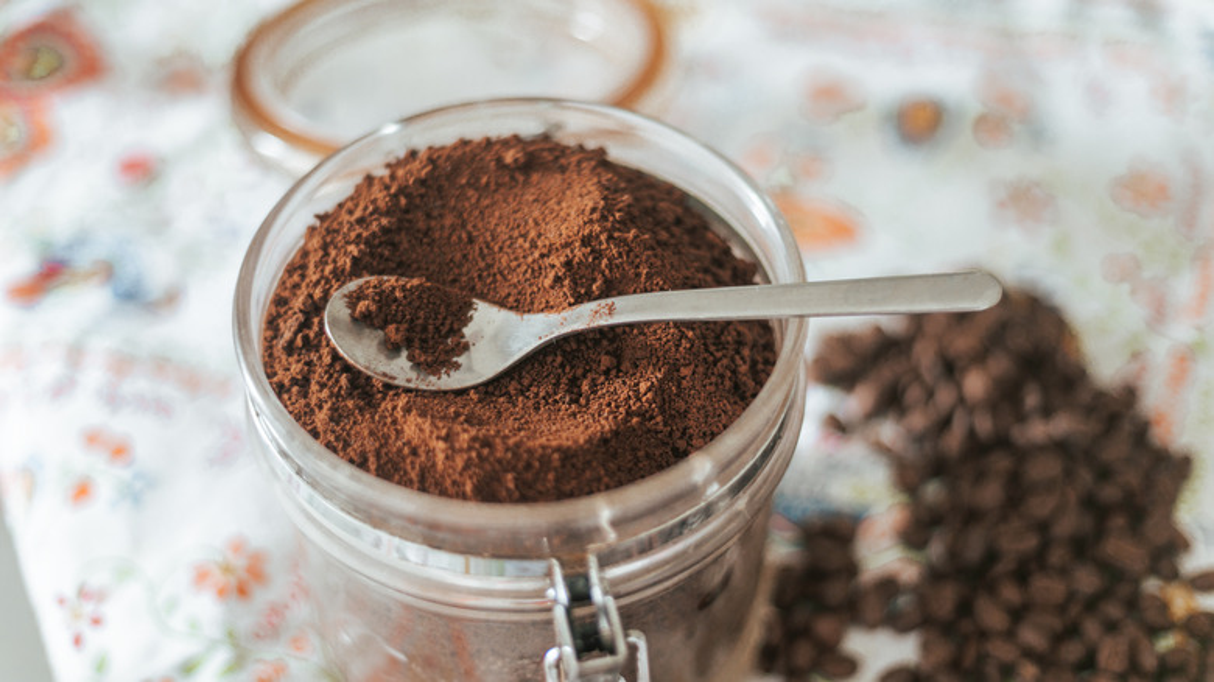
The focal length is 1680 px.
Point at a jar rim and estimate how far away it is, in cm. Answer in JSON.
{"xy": [537, 514], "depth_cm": 29.7}
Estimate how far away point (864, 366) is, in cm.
45.8
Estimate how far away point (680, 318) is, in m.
0.319
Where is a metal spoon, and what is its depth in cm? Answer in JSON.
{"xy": [694, 304], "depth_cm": 32.0}
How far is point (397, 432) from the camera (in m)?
0.316
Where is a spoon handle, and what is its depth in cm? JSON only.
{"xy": [799, 301], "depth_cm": 31.3}
